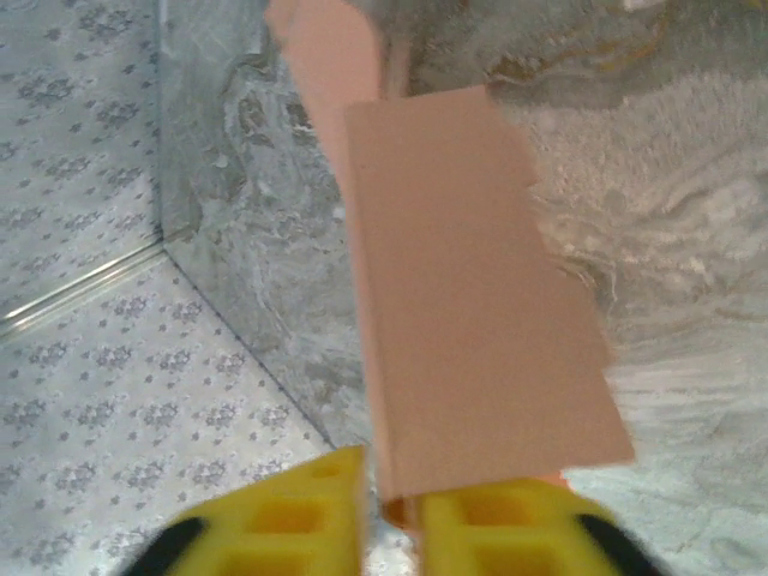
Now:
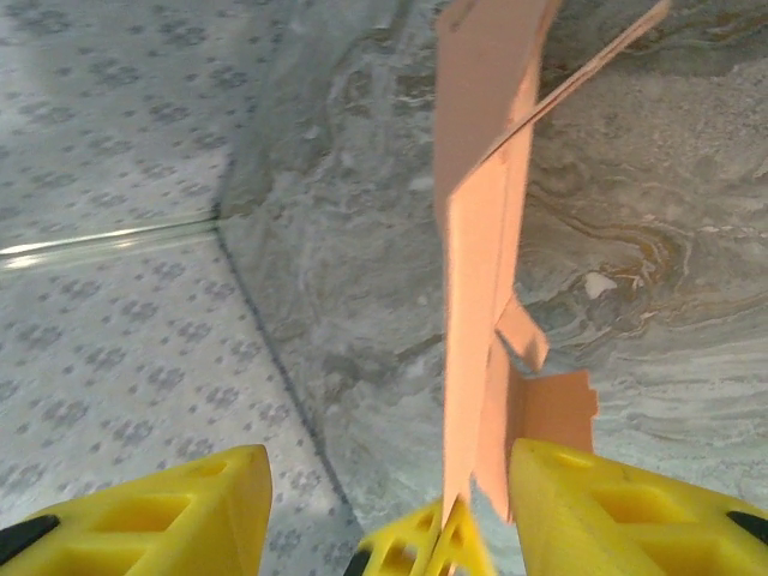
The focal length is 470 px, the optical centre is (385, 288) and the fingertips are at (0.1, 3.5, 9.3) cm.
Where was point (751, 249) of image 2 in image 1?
[672, 279]
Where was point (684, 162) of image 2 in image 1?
[593, 196]
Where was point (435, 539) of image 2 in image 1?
out of view
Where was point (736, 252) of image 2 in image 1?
[658, 281]
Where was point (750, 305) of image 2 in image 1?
[679, 328]
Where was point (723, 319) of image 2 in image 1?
[656, 340]
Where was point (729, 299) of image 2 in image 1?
[659, 322]
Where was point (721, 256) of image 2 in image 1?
[646, 284]
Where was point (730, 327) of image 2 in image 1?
[664, 346]
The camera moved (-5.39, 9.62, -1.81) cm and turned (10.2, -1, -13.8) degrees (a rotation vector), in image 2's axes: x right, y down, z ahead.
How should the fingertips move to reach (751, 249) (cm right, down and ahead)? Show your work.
Match in image 1: (672, 279)
Lens distortion: small
Without the rotation = (672, 279) rotated by (-10.2, 1, 13.8) degrees = (674, 436)
Shift in y = 436 - 249 = 187 px
Pixels from centre = 436 - 288 = 148 px
Depth = (focal length * move down - pixels from centre * move ahead) / shift = (470 * 9.62 - 148 * (-1.81)) / 187 = (4521.4 - (-267.88)) / 187 = 4789.28 / 187 = 25.6 cm
Right of the camera ~ 20.2 cm
Down from the camera ~ -2.2 cm
Offset = (right, down, depth) - fingertips = (20.2, -2.2, 25.6) - (0.1, 3.5, 9.3) = (20.1, -5.7, 16.3) cm
If I closed now, would that point be between the fingertips? no
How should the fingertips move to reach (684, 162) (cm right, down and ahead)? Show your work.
Match in image 1: (593, 196)
Lens distortion: small
Without the rotation = (593, 196) rotated by (-10.2, 1, 13.8) degrees = (607, 332)
Shift in y = 332 - 162 = 170 px
Pixels from centre = 332 - 288 = 44 px
Depth = (focal length * move down - pixels from centre * move ahead) / shift = (470 * 9.62 - 44 * (-1.81)) / 170 = (4521.4 - (-79.64)) / 170 = 4601.04 / 170 = 27.1 cm
Right of the camera ~ 17.5 cm
Down from the camera ~ -7.4 cm
Offset = (right, down, depth) - fingertips = (17.5, -7.4, 27.1) - (0.1, 3.5, 9.3) = (17.4, -10.9, 17.8) cm
If I closed now, would that point be between the fingertips? no
